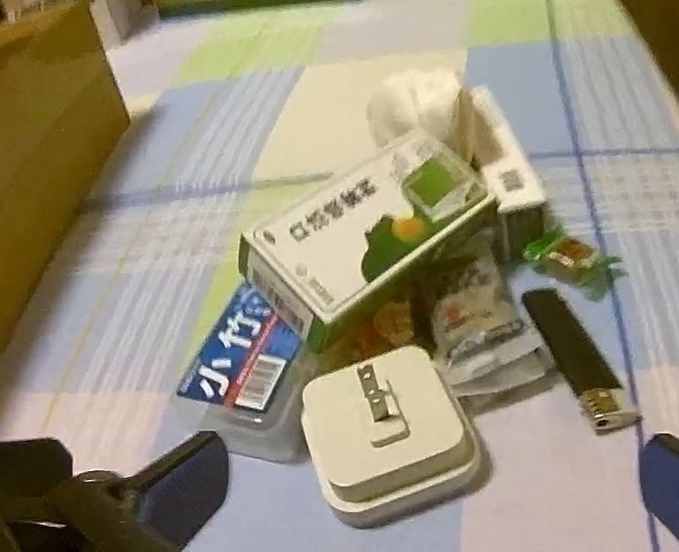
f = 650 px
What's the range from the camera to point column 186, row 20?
Around 737 millimetres.

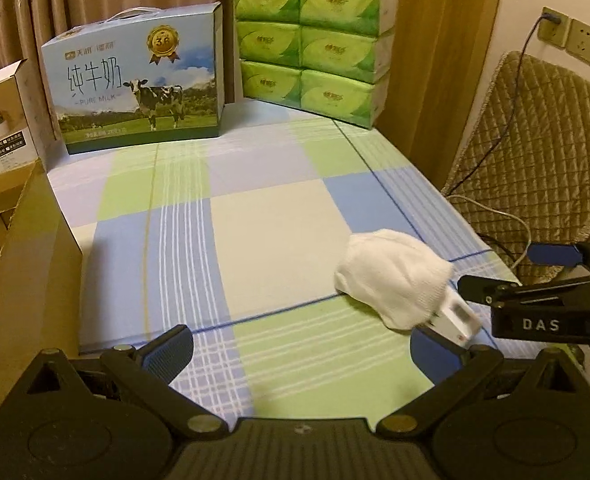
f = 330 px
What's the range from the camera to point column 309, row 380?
Around 243 millimetres.

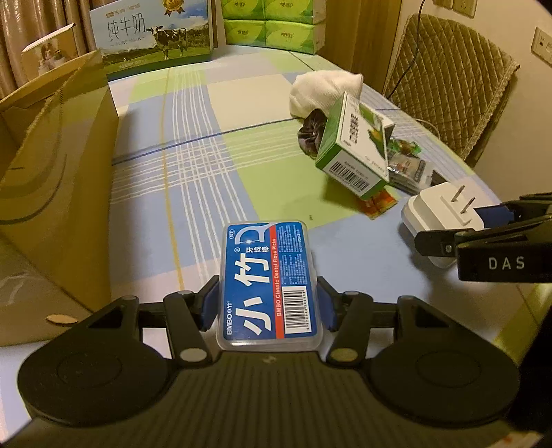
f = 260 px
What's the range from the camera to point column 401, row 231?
Around 215 millimetres.

